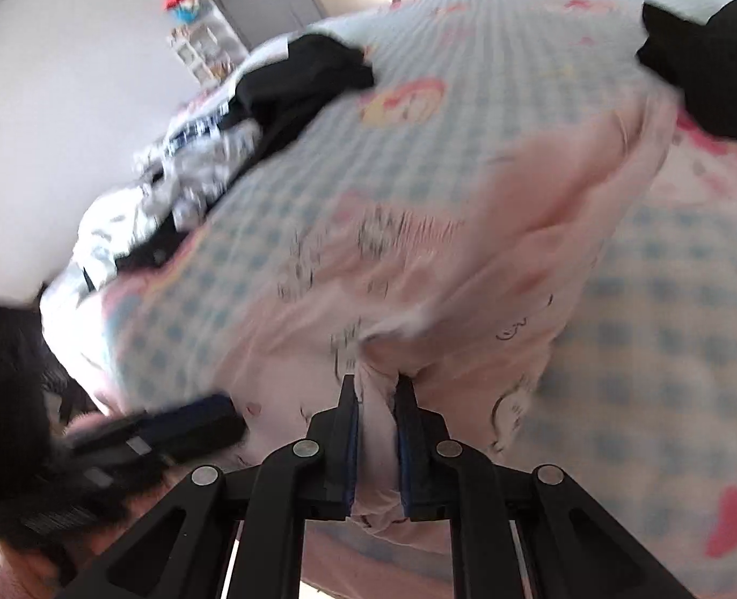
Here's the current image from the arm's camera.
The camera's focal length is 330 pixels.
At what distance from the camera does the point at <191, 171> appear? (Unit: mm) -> 331 millimeters from the camera.
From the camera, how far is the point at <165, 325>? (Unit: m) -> I'd estimate 0.248 meters.
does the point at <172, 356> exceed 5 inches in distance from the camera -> Yes.
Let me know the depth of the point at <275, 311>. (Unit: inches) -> Close to 7.9 inches.
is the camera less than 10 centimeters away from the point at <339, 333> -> No.
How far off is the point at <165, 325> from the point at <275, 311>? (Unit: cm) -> Estimated: 12.8 centimeters.
